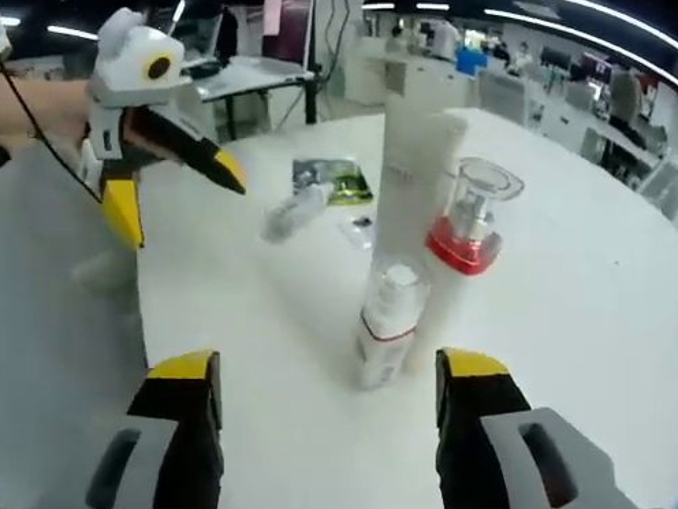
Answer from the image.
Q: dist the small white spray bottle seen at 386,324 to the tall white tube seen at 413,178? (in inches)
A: Best guess: 3.4 inches.
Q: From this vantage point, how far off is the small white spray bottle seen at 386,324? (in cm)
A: Estimated at 15.3 centimeters.
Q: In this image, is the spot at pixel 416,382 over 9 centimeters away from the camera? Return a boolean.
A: true
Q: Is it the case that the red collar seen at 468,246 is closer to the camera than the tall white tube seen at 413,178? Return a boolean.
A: true
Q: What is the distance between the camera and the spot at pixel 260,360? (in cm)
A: 22.8 centimeters, roughly.
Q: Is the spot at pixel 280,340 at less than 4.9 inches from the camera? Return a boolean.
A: false
